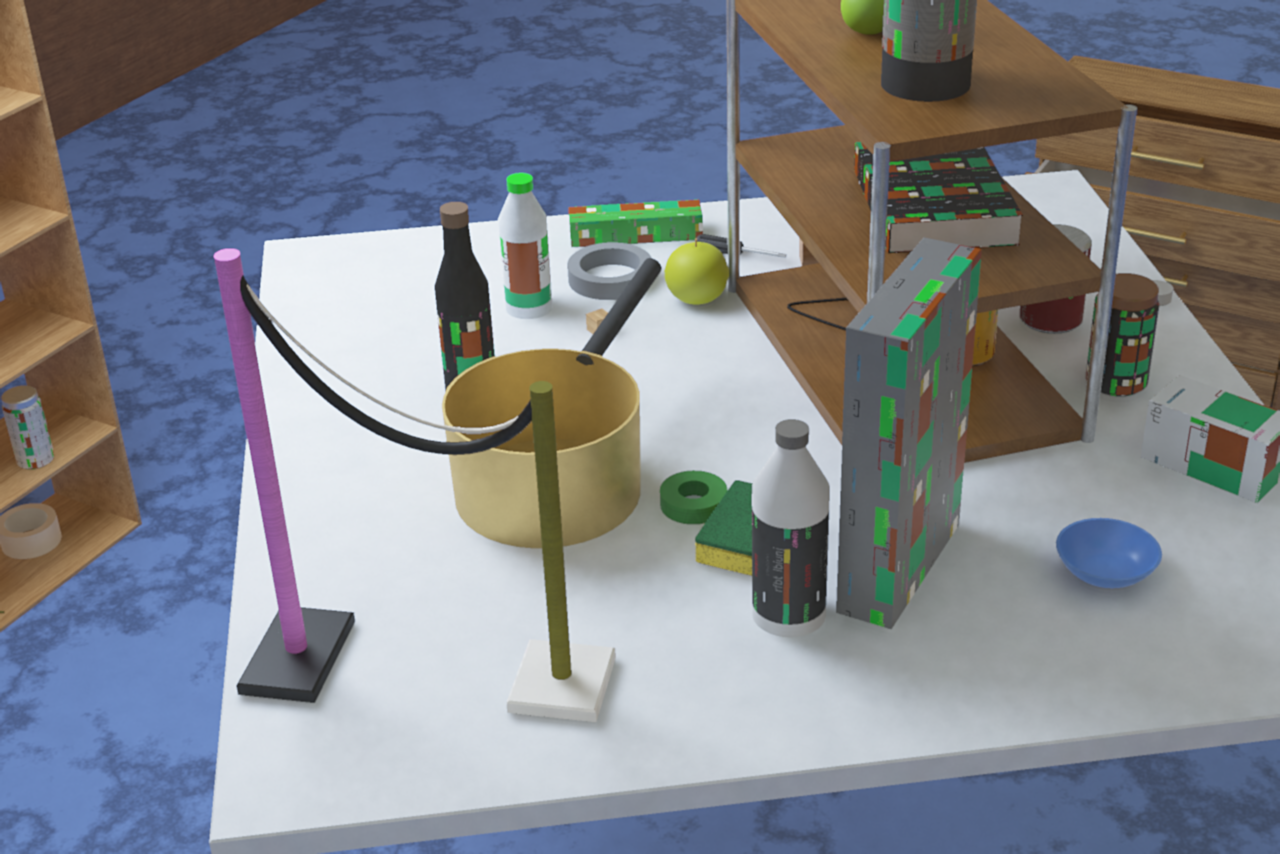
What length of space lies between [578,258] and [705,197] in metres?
2.22

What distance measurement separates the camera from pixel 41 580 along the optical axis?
3.20 meters

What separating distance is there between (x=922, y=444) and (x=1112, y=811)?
127.0cm

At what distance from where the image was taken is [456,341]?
1.97 metres

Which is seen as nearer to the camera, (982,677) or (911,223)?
(982,677)

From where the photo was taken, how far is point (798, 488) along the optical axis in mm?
1580

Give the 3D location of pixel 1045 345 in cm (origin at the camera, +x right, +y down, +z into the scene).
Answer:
(47.1, -9.5, 208.4)

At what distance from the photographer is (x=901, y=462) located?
1.56 m

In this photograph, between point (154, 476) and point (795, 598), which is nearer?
point (795, 598)

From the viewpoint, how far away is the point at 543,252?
2.14 metres

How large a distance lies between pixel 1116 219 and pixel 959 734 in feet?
1.82

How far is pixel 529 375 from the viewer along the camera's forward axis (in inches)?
74.81

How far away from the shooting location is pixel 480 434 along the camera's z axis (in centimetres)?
190.2

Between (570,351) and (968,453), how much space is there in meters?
0.43

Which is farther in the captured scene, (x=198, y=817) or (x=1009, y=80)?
(x=198, y=817)

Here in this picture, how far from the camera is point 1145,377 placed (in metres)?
1.98

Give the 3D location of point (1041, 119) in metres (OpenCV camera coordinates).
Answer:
(0.379, -0.290, 1.695)
